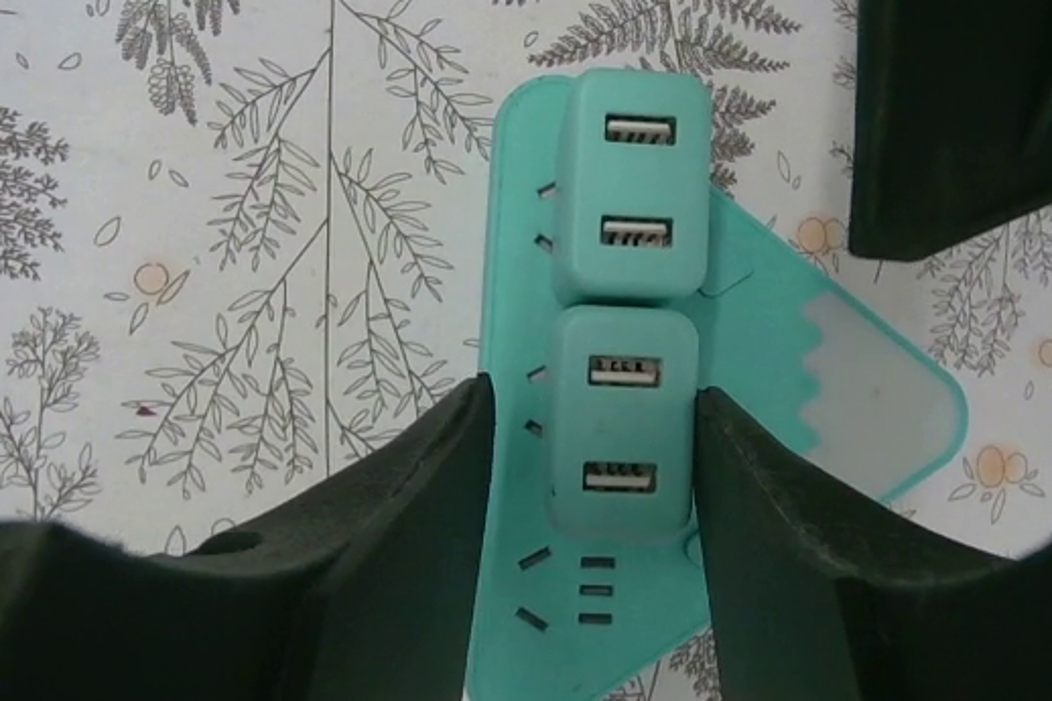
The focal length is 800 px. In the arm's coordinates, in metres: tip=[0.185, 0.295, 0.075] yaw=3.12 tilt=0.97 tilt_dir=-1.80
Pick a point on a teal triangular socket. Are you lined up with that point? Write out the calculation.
Teal triangular socket: pixel (839, 405)
Where the gripper would land if lowered vertically: (589, 402)
Error right in the image ~ 0.067 m
Error up in the image ~ -0.003 m
Image right, in the arm's axes = (cos(yaw), sin(yaw)) = (cos(3.12), sin(3.12)) = (-1.000, 0.022)
Image up, in the arm's axes = (-sin(yaw), cos(yaw)) = (-0.022, -1.000)
Move = error right * image right + error up * image up = 0.067 * (-1.000, 0.022) + (-0.003) * (-0.022, -1.000) = (-0.067, 0.004) m
New position = tip + move = (0.185, 0.295) + (-0.067, 0.004) = (0.118, 0.299) m
Distance to move = sqrt((-0.067)**2 + 0.004**2) = 0.067 m
Lined up (within 0.02 m)? 0.067 >= 0.02, so no
